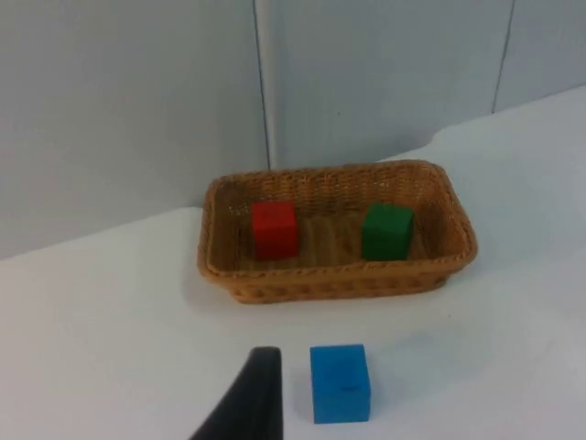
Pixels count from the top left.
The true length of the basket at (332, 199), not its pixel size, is 291 mm.
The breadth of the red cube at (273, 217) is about 49 mm.
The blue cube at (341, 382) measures 48 mm across.
